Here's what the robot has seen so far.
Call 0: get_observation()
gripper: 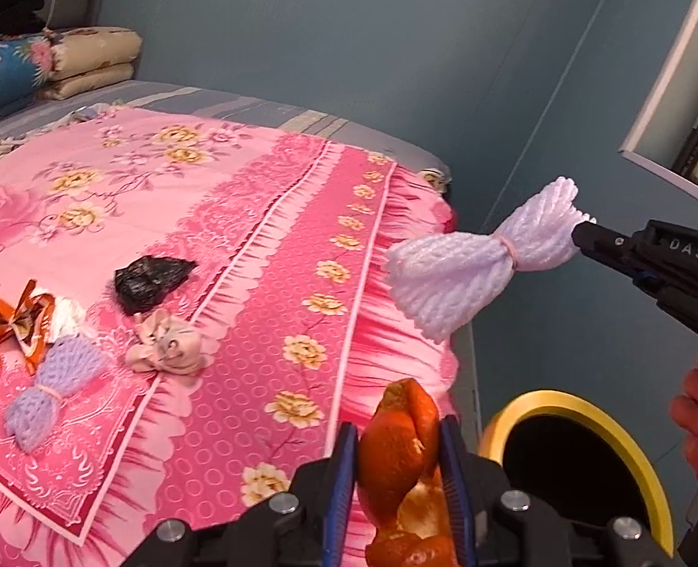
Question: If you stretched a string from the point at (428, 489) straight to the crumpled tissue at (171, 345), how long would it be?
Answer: approx. 0.289 m

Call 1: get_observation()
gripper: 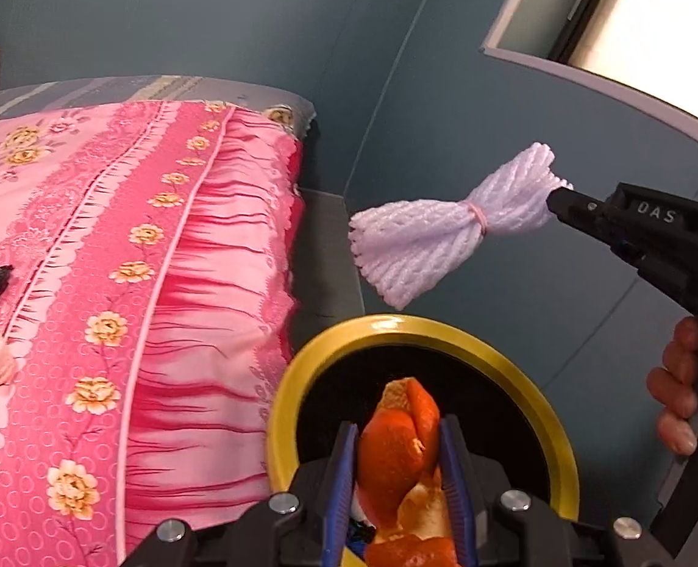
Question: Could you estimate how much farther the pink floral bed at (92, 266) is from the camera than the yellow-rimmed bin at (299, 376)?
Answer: approx. 0.118 m

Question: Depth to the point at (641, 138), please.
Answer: approx. 0.336 m

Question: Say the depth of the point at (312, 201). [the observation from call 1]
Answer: approx. 1.731 m

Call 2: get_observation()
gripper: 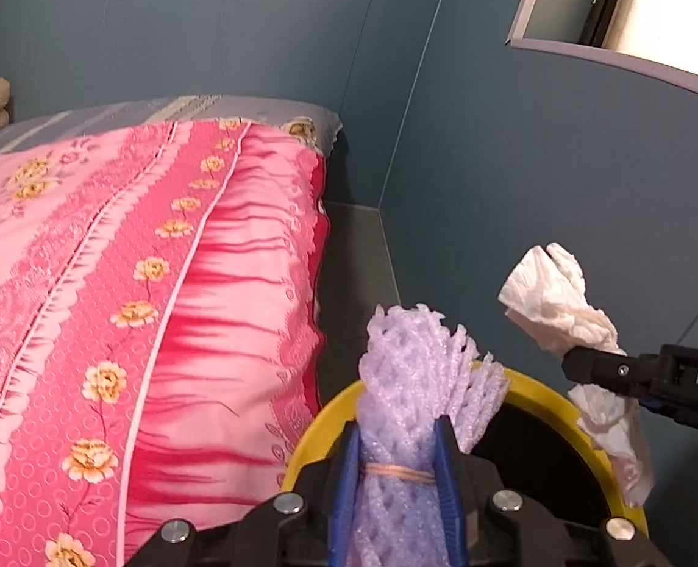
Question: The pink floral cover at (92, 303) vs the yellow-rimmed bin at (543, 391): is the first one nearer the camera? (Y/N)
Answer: N

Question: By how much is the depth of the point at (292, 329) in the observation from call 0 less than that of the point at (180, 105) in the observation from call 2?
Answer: 0.797 m

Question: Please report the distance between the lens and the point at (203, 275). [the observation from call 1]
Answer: approx. 0.430 m

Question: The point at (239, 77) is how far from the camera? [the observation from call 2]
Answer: approx. 1.393 m

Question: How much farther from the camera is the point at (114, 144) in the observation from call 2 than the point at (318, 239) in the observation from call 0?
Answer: 0.120 m

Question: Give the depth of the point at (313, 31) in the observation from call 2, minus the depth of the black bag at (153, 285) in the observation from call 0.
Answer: 0.909 m

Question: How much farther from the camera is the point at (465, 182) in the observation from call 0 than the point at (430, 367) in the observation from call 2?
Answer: 1.561 m

